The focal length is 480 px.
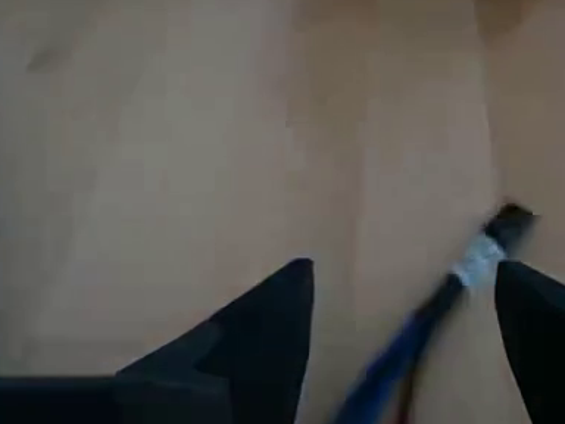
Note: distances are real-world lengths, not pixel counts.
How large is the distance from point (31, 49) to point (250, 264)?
125mm

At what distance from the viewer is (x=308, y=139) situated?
15.6cm

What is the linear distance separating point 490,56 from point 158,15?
0.13 m

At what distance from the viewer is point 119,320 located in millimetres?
134

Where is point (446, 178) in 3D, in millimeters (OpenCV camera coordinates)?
(50, -10, 140)

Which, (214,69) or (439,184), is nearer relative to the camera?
(439,184)

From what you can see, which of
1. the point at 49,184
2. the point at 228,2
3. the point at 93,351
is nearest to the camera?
the point at 93,351

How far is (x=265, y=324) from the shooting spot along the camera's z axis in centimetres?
7.5

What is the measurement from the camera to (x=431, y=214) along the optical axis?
0.14 m

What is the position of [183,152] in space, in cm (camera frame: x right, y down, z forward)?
(-3.1, -1.9, 16.0)

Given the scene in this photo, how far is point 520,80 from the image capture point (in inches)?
6.10

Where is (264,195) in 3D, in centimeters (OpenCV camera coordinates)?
(-0.5, -0.5, 14.8)

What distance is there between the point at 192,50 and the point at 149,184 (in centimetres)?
5.9

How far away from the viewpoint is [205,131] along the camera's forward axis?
163 mm

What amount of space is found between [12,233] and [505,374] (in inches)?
5.60

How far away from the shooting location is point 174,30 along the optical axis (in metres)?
0.19

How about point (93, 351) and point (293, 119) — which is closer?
point (93, 351)

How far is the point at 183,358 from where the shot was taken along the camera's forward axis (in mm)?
66

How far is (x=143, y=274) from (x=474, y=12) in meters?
0.15

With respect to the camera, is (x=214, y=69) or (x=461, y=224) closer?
(x=461, y=224)

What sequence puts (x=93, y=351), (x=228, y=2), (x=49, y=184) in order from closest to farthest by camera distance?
(x=93, y=351), (x=49, y=184), (x=228, y=2)

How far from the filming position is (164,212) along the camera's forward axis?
14.9 cm

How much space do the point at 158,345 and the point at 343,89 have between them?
99 millimetres
